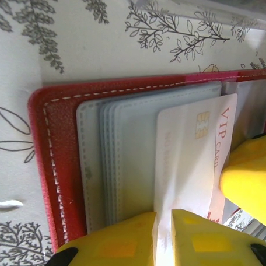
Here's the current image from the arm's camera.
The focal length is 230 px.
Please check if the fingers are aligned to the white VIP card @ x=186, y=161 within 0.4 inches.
No
